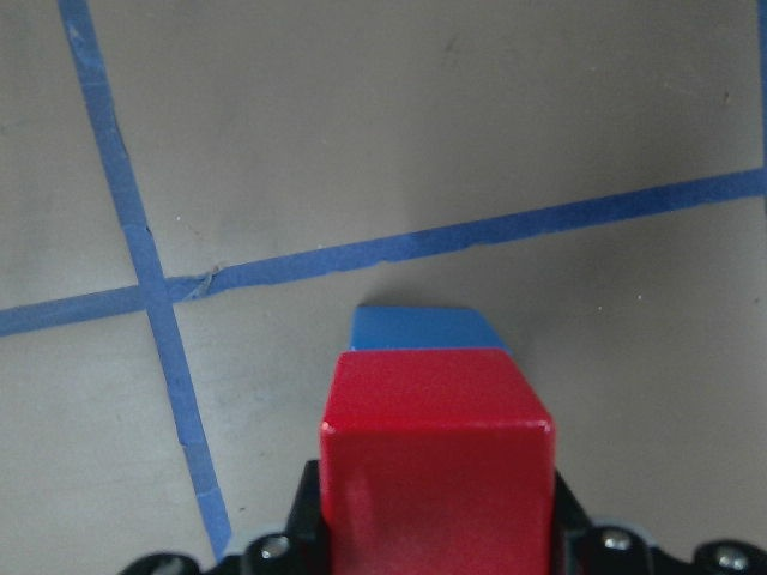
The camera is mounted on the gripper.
The blue block at pixel <379, 328> — depth (inches)?
7.4
how far left or right do the fingers have to go to be in line with the blue block at pixel <379, 328>
(Unit: inches) Positive means left.
+0.6
Is the red block at pixel <438, 437> positioned less than 4 inches from the arm's fingertips?
Yep
vertical offset of the blue block at pixel <379, 328> from the tool axis in the gripper frame (inches)? Use signs: + is up.
+1.6
